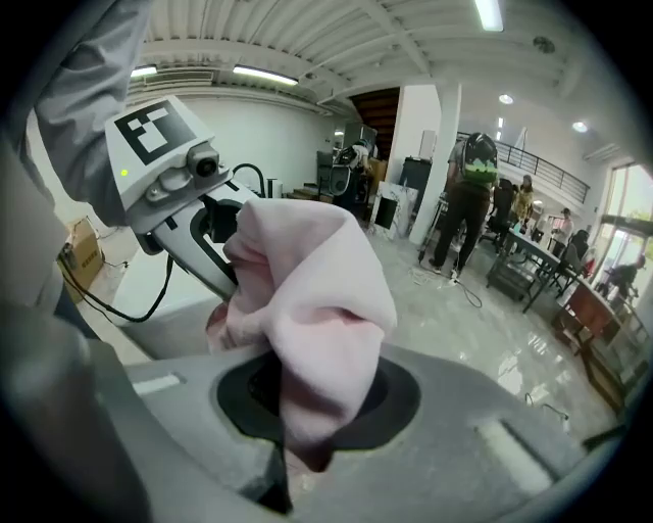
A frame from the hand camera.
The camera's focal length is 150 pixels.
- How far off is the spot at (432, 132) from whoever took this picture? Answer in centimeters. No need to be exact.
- 238 centimeters
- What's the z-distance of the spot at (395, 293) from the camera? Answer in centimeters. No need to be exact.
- 124 centimeters
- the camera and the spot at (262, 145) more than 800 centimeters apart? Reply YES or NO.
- NO
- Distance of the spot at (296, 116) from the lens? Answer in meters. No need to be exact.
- 3.23 meters
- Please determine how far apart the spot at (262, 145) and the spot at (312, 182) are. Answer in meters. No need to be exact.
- 1.86 meters
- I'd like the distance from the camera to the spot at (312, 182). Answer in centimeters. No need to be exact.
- 457 centimeters
